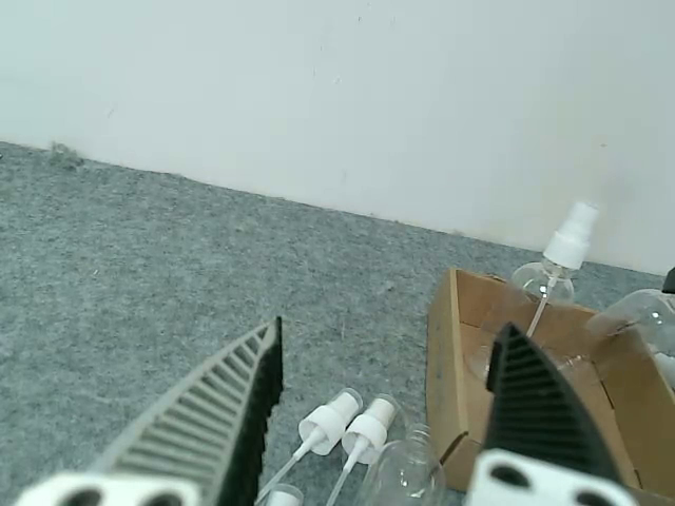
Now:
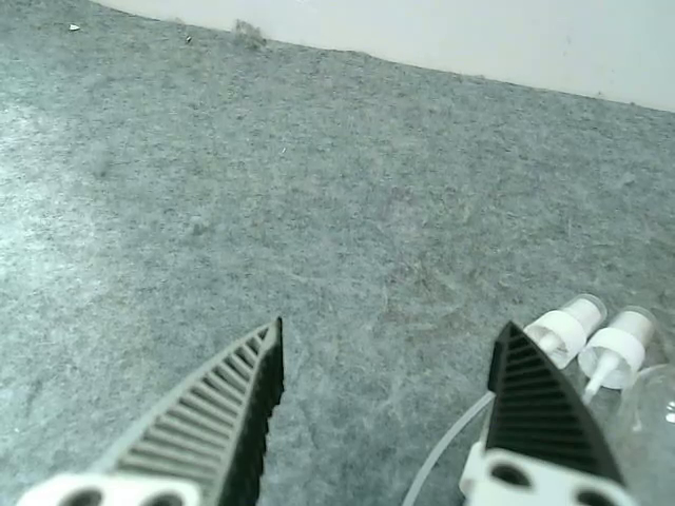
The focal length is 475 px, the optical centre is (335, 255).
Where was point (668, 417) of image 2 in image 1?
[401, 481]
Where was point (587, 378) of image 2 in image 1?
[347, 458]
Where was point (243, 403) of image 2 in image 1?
on the gripper
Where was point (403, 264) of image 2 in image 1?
hidden
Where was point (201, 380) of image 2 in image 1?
on the gripper
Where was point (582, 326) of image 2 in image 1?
[342, 416]
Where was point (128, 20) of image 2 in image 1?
out of view
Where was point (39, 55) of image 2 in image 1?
out of view
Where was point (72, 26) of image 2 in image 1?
out of view
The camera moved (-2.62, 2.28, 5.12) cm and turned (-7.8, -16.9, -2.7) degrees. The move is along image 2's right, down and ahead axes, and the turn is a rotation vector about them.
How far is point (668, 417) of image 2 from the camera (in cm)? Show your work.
Match in image 1: (401, 481)
Lens distortion: small
Corrected for the turn = (401, 481) rotated by (7.8, 16.9, 2.7) degrees = (536, 427)
Disparity in x = 536 - 668 = -132 px
Pixels from centre = 536 - 335 = 201 px
Depth = (focal length * move right - pixels from centre * move ahead) / disparity = (475 * (-2.62) - 201 * 5.12) / (-132) = (-1244.5 - 1029.12) / (-132) = -2273.62 / (-132) = 17.2 cm
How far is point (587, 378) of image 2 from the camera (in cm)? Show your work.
Match in image 1: (347, 458)
Lens distortion: small
Corrected for the turn = (347, 458) rotated by (7.8, 16.9, 2.7) degrees = (480, 396)
Disparity in x = 480 - 587 = -107 px
Pixels from centre = 480 - 335 = 145 px
Depth = (focal length * move right - pixels from centre * move ahead) / disparity = (475 * (-2.62) - 145 * 5.12) / (-107) = (-1244.5 - 742.4) / (-107) = -1986.9 / (-107) = 18.6 cm
